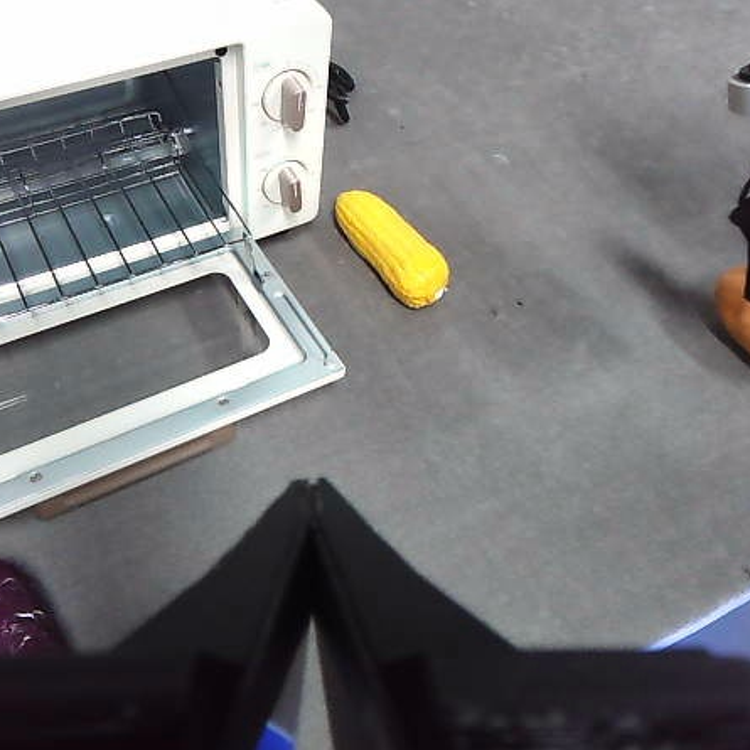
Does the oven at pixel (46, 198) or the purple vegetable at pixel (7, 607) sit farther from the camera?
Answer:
the oven
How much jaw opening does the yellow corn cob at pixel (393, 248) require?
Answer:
~45mm
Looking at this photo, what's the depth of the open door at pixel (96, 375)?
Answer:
~558mm
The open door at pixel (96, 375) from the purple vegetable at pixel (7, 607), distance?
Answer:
~186mm
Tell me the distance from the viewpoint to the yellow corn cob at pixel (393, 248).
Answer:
~595mm
